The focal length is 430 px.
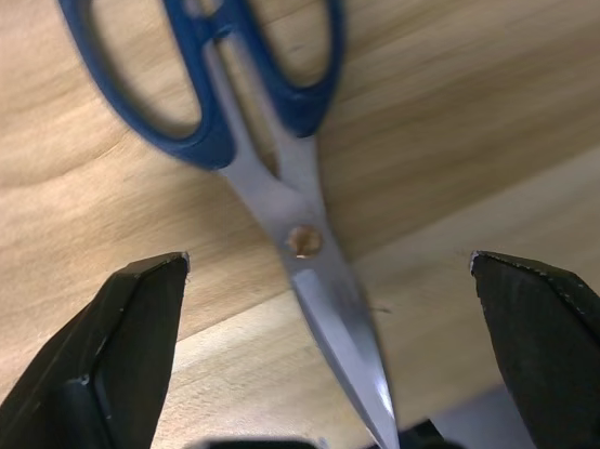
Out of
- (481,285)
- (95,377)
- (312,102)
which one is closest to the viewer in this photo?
(95,377)

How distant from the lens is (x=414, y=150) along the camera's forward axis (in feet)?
0.461

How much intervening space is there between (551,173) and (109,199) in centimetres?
14.7

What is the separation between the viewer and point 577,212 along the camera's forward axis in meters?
0.140

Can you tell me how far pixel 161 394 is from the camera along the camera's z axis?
84 mm

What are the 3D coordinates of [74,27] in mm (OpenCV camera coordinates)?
(-72, -63, 135)

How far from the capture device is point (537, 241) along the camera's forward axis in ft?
0.459

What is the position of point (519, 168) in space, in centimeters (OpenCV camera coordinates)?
(7.2, -1.9, 14.0)

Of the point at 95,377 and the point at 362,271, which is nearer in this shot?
the point at 95,377

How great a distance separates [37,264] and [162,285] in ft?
0.266

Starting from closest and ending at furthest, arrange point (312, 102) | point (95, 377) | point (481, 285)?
point (95, 377) < point (481, 285) < point (312, 102)

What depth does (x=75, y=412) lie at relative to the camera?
6.0 centimetres

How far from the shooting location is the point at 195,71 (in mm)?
138

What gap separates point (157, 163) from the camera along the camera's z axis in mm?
142

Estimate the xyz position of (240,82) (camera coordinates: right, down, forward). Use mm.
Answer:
(-19, -47, 141)

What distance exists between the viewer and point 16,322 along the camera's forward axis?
0.143 metres

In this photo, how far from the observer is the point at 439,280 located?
0.460ft

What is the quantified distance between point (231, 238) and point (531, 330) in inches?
3.61

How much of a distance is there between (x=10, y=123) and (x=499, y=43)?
16.6 centimetres

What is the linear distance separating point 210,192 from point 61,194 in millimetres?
51

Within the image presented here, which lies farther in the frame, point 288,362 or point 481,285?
point 288,362

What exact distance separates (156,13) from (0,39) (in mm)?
54

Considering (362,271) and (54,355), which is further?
(362,271)
